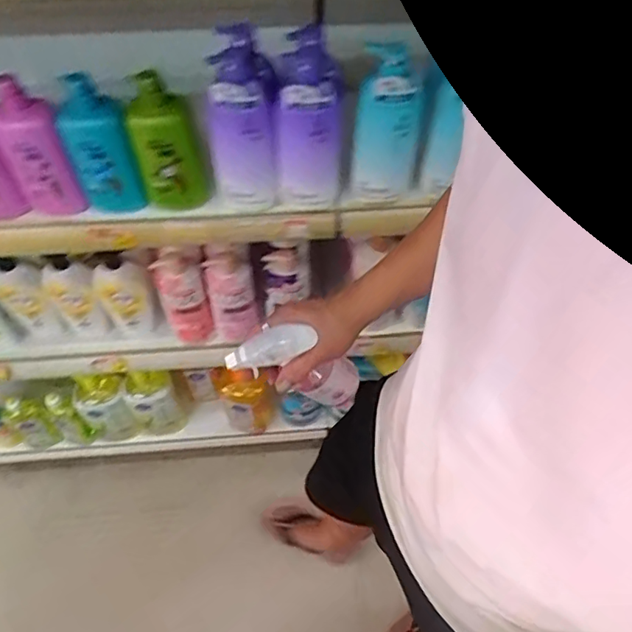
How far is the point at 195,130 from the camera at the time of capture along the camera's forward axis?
75.6 centimetres

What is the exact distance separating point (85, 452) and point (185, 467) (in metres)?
0.256

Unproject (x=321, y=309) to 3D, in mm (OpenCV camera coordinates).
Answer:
(6, -8, 586)

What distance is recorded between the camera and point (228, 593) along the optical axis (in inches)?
54.52

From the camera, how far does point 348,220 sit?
86.0 cm

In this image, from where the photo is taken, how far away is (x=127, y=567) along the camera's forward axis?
1.365m

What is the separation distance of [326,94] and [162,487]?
1136mm

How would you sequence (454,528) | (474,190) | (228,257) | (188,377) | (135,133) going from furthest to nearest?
(188,377) → (228,257) → (135,133) → (454,528) → (474,190)

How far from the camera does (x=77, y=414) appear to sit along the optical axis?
127.3 cm

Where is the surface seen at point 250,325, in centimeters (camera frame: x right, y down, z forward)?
(-13.1, 1.8, 108.6)

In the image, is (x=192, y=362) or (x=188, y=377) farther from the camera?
(x=188, y=377)

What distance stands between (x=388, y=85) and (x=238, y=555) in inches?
47.60

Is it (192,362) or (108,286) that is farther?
(192,362)

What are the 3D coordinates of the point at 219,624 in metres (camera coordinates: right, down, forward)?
(-0.238, 0.764, 1.354)

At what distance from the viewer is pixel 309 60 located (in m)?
0.700

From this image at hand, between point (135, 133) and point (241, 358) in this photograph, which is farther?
point (135, 133)

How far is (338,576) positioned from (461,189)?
50.13 inches

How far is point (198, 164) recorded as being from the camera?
790 millimetres

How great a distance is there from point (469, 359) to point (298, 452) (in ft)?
3.824

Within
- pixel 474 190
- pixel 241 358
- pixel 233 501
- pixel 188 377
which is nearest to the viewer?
pixel 474 190

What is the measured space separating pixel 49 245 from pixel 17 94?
0.221 m

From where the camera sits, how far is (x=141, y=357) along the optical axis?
1.153 metres

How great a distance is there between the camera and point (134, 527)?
1406mm
